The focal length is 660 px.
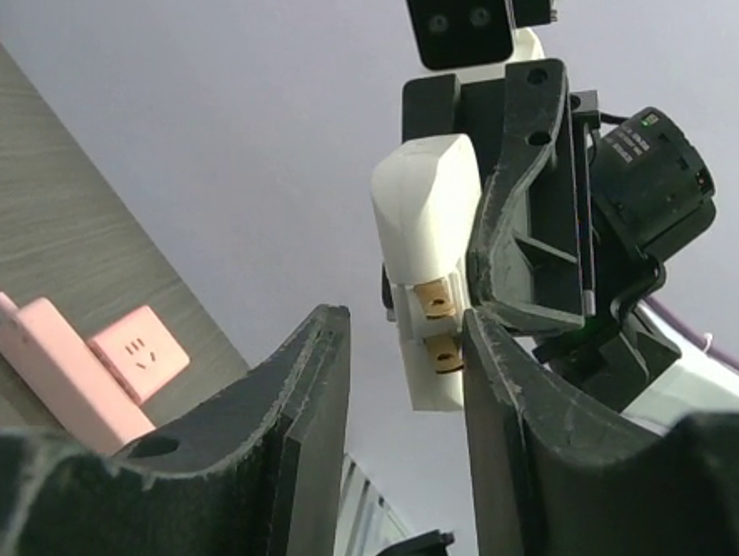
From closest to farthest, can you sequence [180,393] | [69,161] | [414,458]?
[180,393] < [69,161] < [414,458]

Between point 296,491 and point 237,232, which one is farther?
point 237,232

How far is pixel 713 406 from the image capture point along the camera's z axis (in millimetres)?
397

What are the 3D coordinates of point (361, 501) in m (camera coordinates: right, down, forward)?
(-0.009, 0.269, 0.807)

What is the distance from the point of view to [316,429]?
9.2cm

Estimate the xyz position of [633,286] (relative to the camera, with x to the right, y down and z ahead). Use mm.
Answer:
(135, 4, 327)

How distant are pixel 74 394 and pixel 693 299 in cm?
64.4

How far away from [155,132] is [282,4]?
21.2 centimetres

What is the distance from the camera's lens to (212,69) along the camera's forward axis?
76.0 centimetres

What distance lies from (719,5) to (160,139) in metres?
0.652

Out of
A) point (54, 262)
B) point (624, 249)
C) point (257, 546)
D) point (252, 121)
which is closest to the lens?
point (257, 546)

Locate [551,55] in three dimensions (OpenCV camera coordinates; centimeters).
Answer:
(20.3, -24.8, 70.7)

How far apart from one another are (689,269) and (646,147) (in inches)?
19.81

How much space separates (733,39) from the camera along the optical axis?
676mm

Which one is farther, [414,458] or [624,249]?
[414,458]

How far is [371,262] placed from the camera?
2.569ft

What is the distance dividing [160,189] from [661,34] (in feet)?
1.978

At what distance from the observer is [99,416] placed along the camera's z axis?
468 mm

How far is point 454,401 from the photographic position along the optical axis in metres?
0.157

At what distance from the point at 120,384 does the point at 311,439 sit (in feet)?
1.437

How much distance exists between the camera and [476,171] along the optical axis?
18.5 cm

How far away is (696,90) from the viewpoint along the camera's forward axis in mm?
693

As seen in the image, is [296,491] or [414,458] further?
[414,458]
